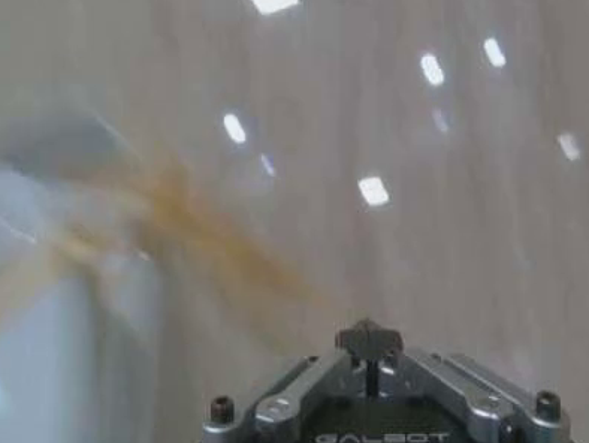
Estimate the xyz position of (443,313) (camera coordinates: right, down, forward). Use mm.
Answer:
(87, 40, 280)

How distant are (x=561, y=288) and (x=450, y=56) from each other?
13.0 cm

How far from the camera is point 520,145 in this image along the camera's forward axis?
0.285m

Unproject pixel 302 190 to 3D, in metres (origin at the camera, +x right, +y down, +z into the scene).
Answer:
(0.005, -0.015, 0.320)

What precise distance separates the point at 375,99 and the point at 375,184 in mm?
45

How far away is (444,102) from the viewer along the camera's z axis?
0.304m

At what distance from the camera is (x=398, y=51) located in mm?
321

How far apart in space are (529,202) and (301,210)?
142mm

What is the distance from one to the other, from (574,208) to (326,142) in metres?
0.157

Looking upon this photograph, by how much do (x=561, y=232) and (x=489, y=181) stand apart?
0.047 metres

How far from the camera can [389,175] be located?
0.305 metres

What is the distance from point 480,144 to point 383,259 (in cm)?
8.2

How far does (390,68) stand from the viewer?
12.59 inches

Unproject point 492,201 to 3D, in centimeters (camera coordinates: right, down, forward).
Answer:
(12.0, -0.9, 28.4)

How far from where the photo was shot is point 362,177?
0.310 meters

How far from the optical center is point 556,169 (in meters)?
0.277

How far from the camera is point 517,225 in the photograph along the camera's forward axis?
0.277 metres

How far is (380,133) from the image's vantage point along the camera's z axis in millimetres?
312
